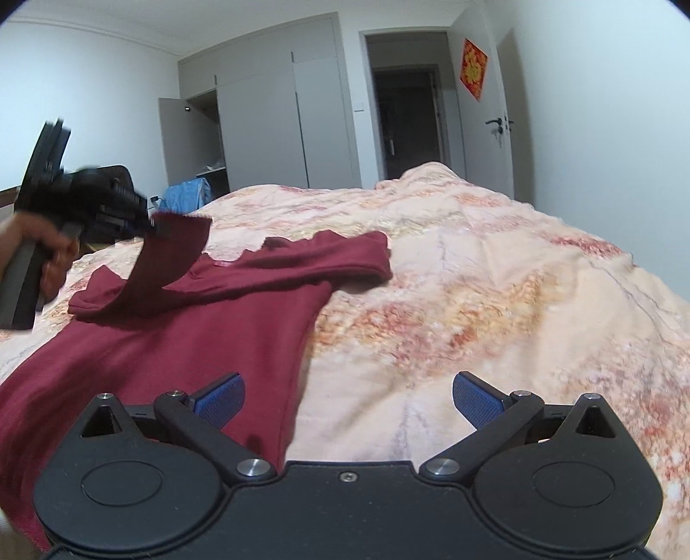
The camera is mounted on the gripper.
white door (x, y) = [487, 112]
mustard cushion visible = no
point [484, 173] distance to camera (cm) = 235
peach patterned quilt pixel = [496, 301]
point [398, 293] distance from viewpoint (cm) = 32
